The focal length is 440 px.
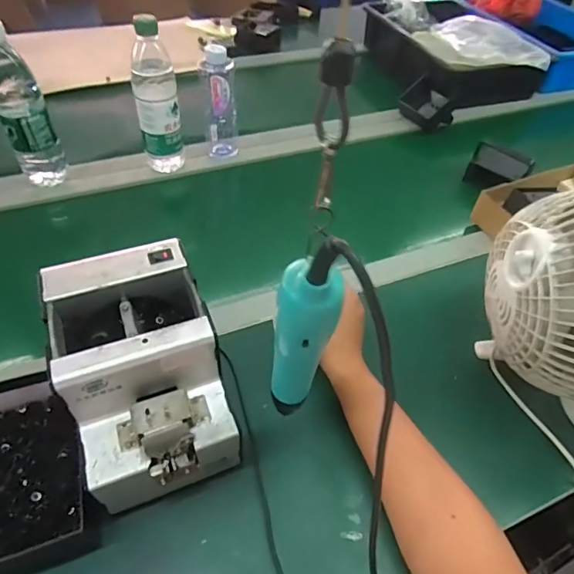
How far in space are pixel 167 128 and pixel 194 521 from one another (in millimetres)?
552

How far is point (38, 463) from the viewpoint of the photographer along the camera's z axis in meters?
0.421

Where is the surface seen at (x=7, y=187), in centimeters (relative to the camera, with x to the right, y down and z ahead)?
(-44.9, -16.0, 71.1)

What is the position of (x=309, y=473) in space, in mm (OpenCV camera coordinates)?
(23, 185, 440)

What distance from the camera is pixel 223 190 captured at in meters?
0.850

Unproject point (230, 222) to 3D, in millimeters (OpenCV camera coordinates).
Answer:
(-114, -130, 895)

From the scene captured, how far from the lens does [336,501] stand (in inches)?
16.75

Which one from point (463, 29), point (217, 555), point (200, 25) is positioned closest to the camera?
point (217, 555)

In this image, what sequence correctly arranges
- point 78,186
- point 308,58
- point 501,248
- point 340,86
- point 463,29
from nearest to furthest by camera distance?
point 340,86 < point 501,248 < point 78,186 < point 463,29 < point 308,58

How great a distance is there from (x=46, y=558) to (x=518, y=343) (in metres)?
0.461

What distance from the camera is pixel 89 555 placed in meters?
0.382

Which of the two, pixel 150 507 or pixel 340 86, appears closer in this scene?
pixel 340 86

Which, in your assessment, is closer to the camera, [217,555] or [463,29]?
[217,555]

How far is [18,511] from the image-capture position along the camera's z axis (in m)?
0.383

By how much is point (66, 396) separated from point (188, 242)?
569 mm

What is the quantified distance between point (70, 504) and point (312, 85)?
1.097 m

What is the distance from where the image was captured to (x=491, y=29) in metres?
1.000

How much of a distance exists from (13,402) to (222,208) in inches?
20.30

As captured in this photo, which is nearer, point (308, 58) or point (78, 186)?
point (78, 186)

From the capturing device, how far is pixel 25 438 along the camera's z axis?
0.427 m

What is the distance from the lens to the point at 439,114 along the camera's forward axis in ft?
2.870

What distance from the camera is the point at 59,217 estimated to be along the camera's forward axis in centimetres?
75.0

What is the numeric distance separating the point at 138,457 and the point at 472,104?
3.052 feet
